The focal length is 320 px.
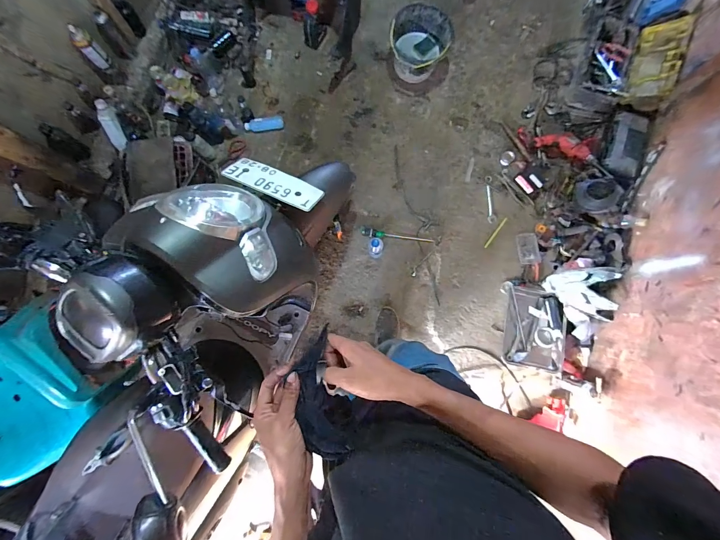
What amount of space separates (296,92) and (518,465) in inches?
68.43

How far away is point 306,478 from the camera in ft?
1.33

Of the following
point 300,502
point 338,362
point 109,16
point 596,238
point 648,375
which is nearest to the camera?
point 300,502

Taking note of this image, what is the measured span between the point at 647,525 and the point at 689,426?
42.72 inches

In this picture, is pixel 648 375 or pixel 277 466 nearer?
pixel 277 466

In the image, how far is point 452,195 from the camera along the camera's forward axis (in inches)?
59.98

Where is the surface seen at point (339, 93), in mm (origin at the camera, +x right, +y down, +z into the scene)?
(-102, -871, 1558)

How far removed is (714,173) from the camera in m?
1.13

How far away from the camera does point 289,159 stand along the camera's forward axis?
1.56m

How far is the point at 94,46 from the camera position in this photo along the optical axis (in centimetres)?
123.5

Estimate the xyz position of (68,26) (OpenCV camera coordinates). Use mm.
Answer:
(-1059, -882, 1147)

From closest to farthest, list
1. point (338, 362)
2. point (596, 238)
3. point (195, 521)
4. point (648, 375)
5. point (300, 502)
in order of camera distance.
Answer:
1. point (300, 502)
2. point (338, 362)
3. point (195, 521)
4. point (648, 375)
5. point (596, 238)

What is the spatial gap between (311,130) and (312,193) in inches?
31.85

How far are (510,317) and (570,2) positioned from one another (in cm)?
170.4

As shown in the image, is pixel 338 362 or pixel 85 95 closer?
pixel 338 362

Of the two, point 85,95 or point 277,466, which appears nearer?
point 277,466

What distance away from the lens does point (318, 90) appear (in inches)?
62.41

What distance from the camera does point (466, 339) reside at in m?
1.47

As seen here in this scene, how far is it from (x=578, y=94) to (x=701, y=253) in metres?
0.94

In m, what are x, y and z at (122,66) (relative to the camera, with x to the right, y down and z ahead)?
(-1.024, -0.875, 1.360)

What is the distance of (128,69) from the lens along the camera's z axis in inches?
54.79

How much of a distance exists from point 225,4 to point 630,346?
93.16 inches

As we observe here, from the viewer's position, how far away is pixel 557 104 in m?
1.55
